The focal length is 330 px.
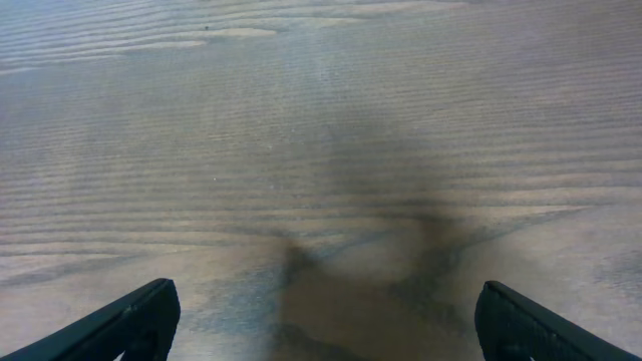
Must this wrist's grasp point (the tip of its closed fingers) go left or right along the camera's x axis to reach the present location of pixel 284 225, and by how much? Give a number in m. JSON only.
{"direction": "left", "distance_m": 0.022}

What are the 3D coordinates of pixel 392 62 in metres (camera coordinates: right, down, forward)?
(0.051, -0.087, 0.239)

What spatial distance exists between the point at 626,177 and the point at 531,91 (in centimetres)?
7.4

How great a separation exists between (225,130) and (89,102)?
0.125 m

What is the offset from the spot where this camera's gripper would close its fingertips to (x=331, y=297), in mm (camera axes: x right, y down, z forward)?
(5, 27, 75)

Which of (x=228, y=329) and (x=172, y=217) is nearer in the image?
(x=228, y=329)

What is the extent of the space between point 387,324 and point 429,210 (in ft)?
0.217

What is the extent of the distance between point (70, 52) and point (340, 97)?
255mm

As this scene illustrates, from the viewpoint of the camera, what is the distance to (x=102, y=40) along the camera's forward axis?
294mm

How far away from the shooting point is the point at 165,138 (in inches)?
9.14

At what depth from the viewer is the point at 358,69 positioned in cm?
24.0

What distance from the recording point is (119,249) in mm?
197

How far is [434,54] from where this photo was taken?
0.239 m

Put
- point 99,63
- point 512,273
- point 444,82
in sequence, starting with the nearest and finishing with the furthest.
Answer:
point 512,273 → point 444,82 → point 99,63

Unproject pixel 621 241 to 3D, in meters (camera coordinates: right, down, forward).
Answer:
(0.153, 0.031, 0.165)

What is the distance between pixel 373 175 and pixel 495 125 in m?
0.084

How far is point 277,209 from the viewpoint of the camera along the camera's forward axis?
0.196 meters

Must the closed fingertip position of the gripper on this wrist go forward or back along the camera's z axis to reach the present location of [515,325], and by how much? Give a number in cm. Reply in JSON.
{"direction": "back", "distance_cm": 2.1}

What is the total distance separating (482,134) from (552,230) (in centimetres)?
6.7

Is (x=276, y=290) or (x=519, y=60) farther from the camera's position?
(x=519, y=60)

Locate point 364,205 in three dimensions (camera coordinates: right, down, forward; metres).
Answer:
(0.024, 0.014, 0.191)

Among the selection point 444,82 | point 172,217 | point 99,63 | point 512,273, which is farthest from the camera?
point 99,63

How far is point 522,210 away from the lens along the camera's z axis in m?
0.179

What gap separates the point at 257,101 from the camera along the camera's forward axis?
238 mm

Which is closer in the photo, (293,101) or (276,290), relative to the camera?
(276,290)

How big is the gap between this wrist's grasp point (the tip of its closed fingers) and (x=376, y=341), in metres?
0.082

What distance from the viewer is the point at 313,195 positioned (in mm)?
198
